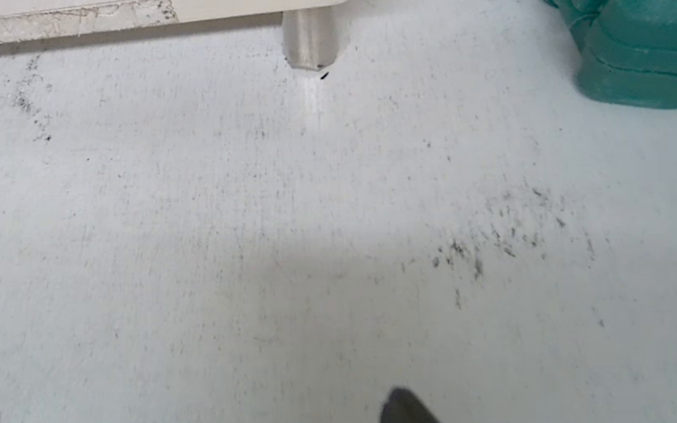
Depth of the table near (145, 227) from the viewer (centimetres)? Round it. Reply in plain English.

The distance between the lens and the table near (145, 227) is 24 centimeters.

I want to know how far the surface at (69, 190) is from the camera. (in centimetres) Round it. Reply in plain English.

The surface at (69, 190) sits 25 centimeters from the camera.

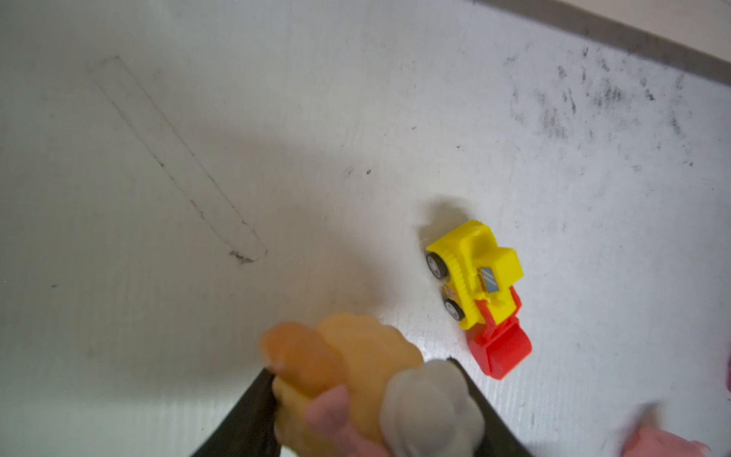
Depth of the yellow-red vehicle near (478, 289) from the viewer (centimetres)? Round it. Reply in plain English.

The distance between the lens and the yellow-red vehicle near (478, 289) is 11 centimeters.

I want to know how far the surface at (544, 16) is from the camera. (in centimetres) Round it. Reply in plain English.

The surface at (544, 16) sits 14 centimeters from the camera.

